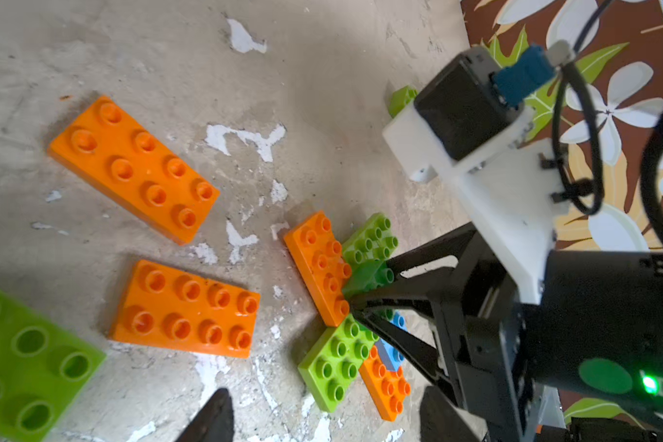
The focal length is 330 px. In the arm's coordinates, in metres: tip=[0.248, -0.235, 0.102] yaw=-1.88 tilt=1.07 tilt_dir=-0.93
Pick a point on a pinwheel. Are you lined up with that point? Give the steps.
Pinwheel: pixel (335, 358)
Where the gripper would land if it went straight down: (189, 380)
Offset right in the image ≈ 0.081 m
Offset up in the image ≈ 0.007 m
Image right, in the arm's axes = (cos(yaw), sin(yaw)) = (cos(-1.88), sin(-1.88)) = (-0.304, -0.953)
Image up, in the arm's axes = (-sin(yaw), cos(yaw)) = (0.953, -0.304)
Move = offset right * image right + offset up * image up = 0.081 * (-0.304, -0.953) + 0.007 * (0.953, -0.304) = (-0.018, -0.079) m
New position = tip + move = (0.248, -0.235) + (-0.018, -0.079) = (0.230, -0.314) m
Length of the move = sqrt((-0.018)^2 + (-0.079)^2) = 0.081 m
Lined up (within 0.02 m)? 0.081 >= 0.02, so no
